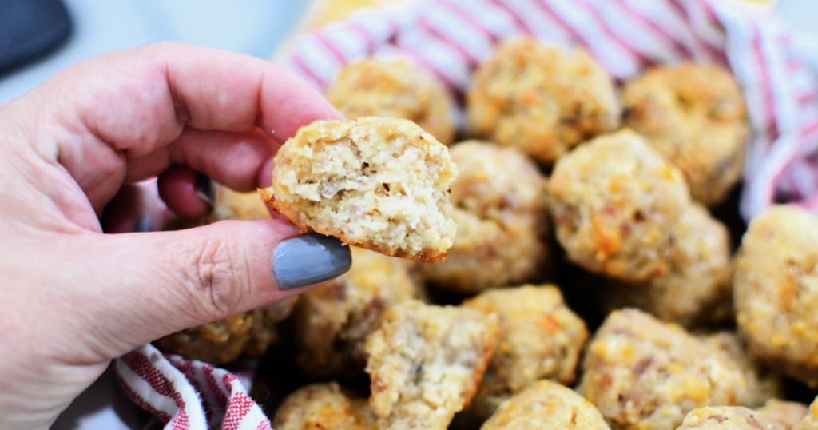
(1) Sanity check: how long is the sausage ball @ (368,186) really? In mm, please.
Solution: I'd guess 43 millimetres.
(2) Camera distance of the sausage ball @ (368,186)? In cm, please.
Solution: About 24.8 centimetres.
